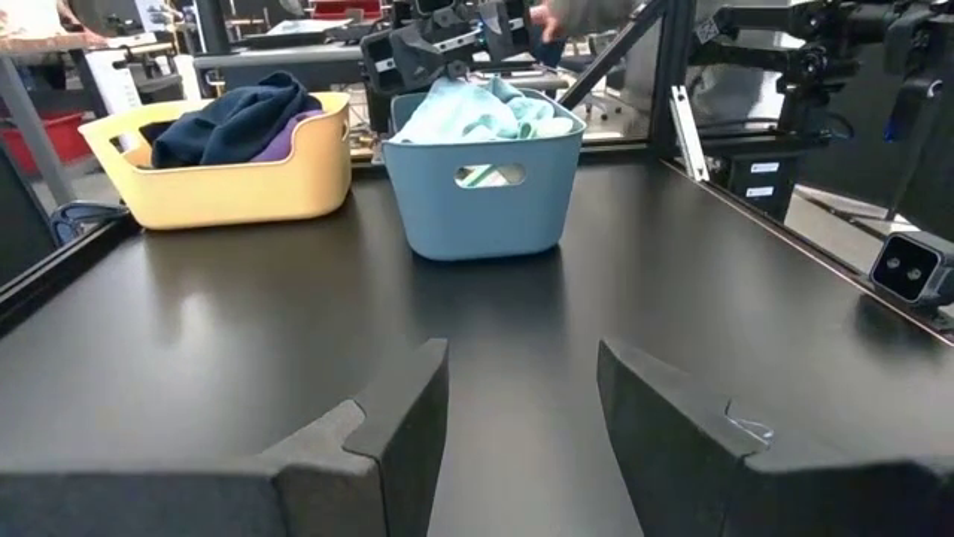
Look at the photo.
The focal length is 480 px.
The light blue towel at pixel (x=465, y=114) is located 392 millimeters from the end effector's fingertips.
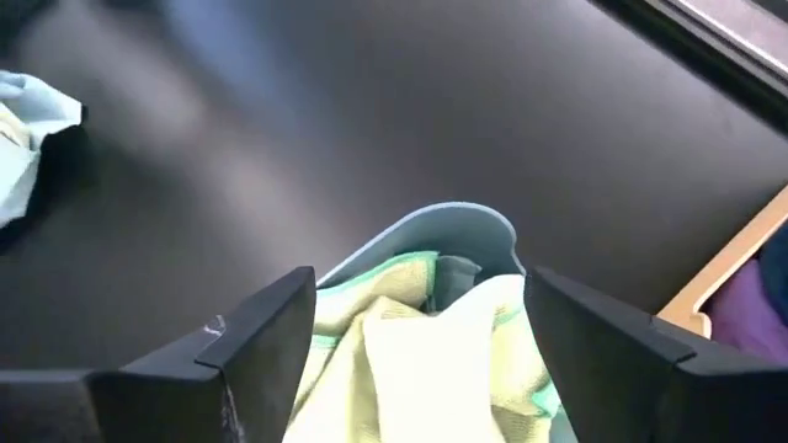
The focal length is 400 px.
The purple towel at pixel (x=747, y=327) is located 214 millimeters from the end effector's fingertips.
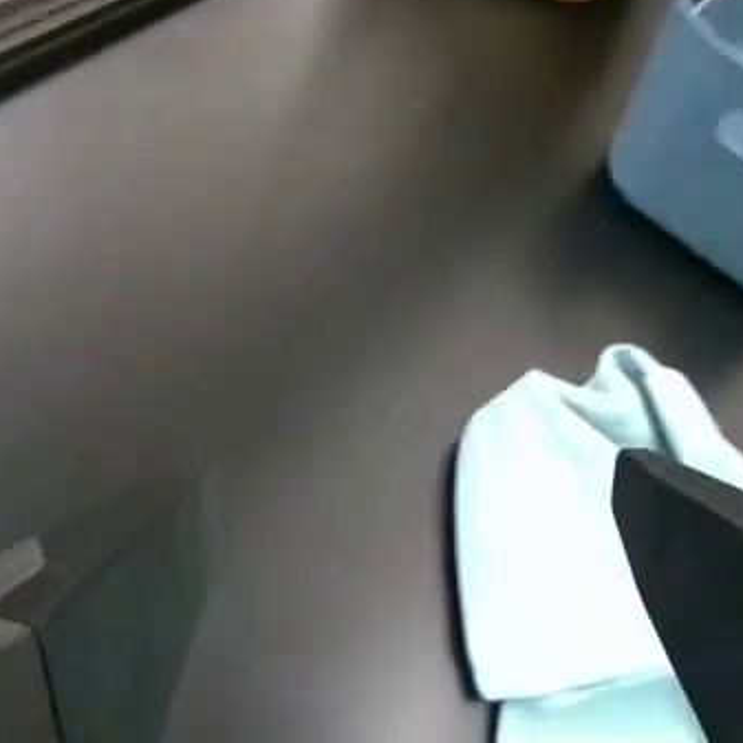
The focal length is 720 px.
The cloth at pixel (x=565, y=653) is located 205 millimeters from the end effector's fingertips.
